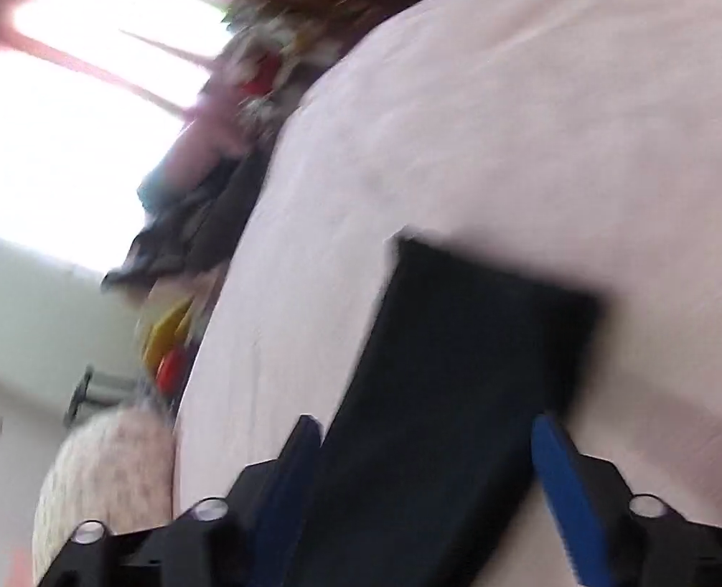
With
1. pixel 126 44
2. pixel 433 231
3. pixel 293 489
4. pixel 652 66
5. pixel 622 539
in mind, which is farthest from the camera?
pixel 126 44

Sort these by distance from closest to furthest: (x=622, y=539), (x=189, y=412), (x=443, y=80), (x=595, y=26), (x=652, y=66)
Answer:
(x=622, y=539) → (x=652, y=66) → (x=595, y=26) → (x=443, y=80) → (x=189, y=412)

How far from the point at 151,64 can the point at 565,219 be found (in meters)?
2.475

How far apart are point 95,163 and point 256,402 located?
2099 mm

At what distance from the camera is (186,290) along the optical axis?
2.246 meters

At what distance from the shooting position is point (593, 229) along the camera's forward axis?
5.93 inches

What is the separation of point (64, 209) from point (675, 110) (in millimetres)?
2578

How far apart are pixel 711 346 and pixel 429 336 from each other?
0.459 ft

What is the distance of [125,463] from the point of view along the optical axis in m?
0.928

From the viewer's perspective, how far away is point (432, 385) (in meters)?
0.203

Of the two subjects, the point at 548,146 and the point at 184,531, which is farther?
the point at 548,146

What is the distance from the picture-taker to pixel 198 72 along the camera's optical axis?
205.1cm

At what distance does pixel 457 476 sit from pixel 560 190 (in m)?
0.129

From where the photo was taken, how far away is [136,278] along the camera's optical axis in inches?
62.03

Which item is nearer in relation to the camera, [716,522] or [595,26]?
[716,522]

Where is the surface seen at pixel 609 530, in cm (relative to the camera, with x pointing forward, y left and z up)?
(5.9, -4.1, -4.1)

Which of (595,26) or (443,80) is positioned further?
(443,80)

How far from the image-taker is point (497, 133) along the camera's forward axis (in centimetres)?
23.9

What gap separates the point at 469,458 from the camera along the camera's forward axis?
6.47 inches

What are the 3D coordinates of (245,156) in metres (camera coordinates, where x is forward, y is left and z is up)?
(1.599, 0.448, 0.518)

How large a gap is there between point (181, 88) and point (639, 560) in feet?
8.214

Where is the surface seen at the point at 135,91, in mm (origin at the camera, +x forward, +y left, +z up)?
(1880, 1179, 1012)

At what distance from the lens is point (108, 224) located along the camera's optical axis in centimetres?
208.6
